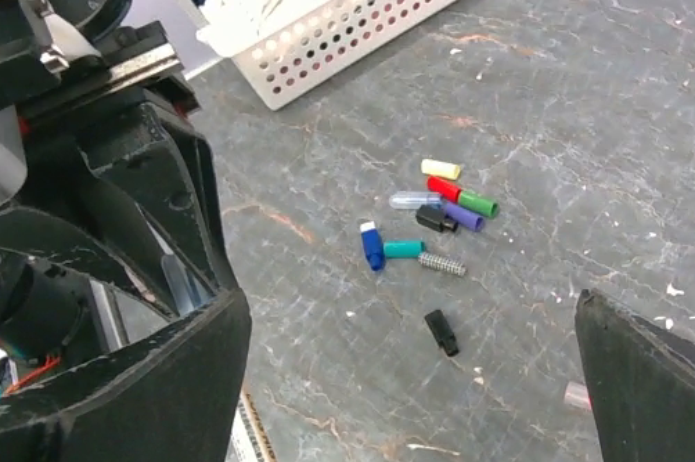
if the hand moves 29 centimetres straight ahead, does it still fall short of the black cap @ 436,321 no
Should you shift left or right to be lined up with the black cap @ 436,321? right
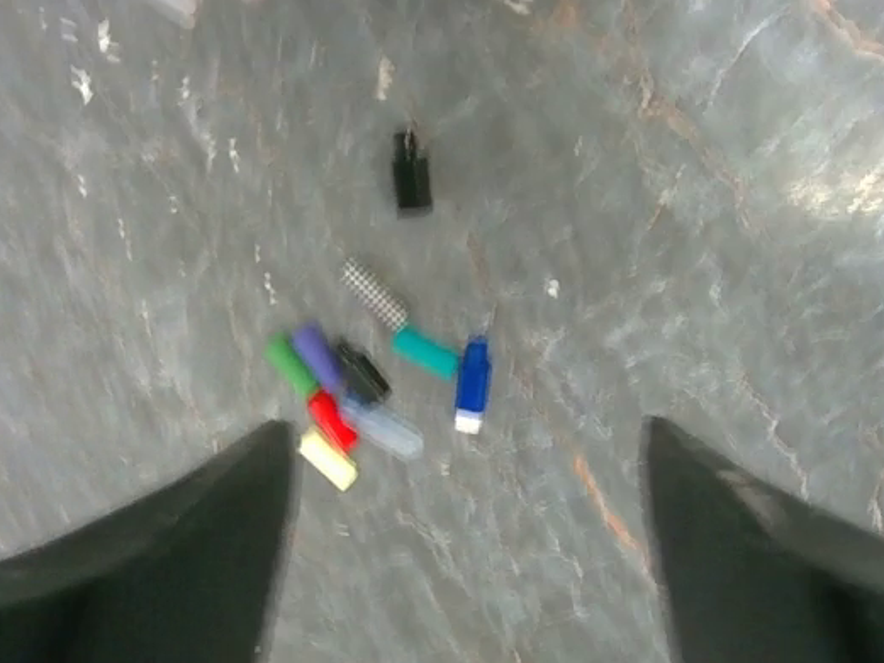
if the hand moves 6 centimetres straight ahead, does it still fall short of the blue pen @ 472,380 yes
